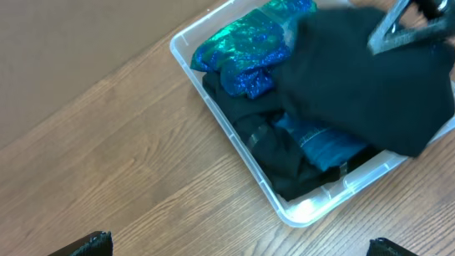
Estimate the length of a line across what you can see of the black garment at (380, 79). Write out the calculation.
Real size ≈ 18.0 cm
Edges: (295, 48), (453, 106)
Size in pixels = √((453 - 295)² + (106 - 48)²) = 168 px
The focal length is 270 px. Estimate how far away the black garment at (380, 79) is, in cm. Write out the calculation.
Depth = focal length · real size / size in pixels = 270 · 18.0 / 168 = 28.9 cm
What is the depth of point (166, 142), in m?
0.56
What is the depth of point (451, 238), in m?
0.40
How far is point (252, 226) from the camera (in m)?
0.46
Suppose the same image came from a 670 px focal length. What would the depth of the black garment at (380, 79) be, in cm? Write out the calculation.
Depth = focal length · real size / size in pixels = 670 · 18.0 / 168 = 71.8 cm
